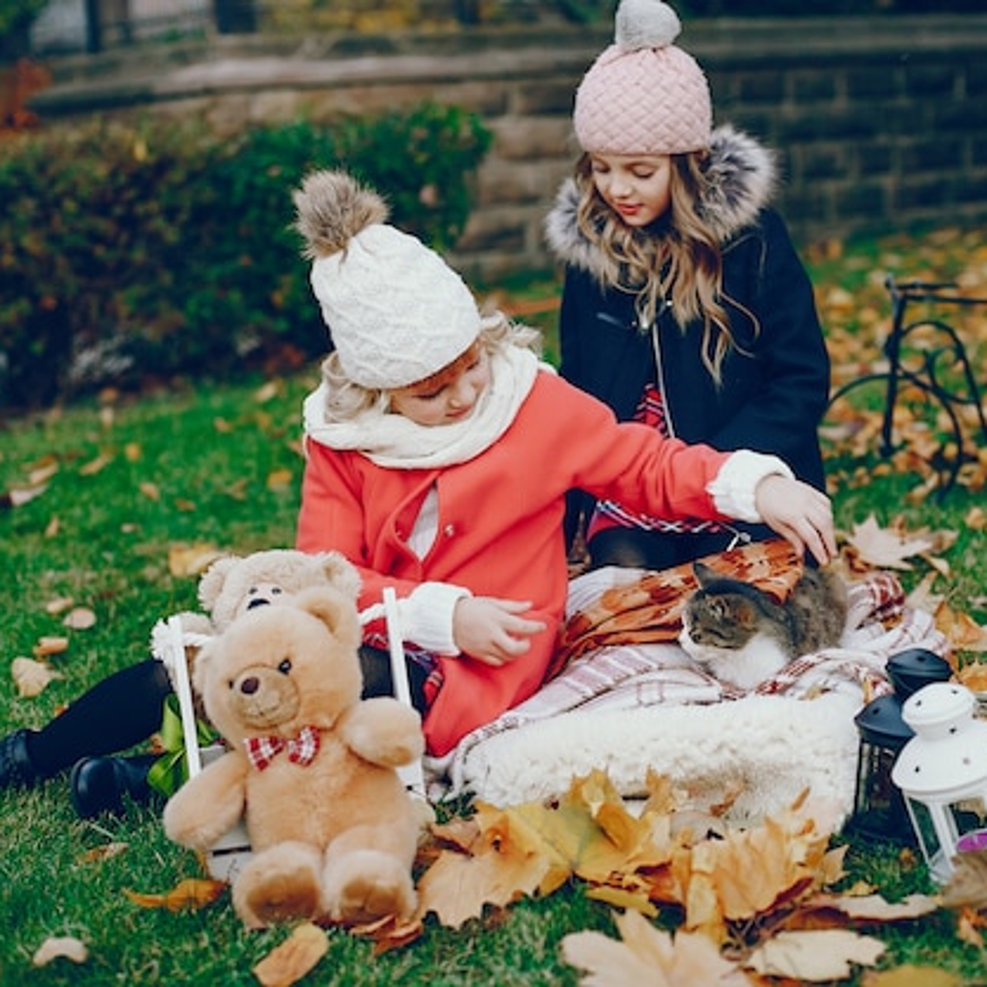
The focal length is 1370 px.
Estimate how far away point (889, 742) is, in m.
2.44
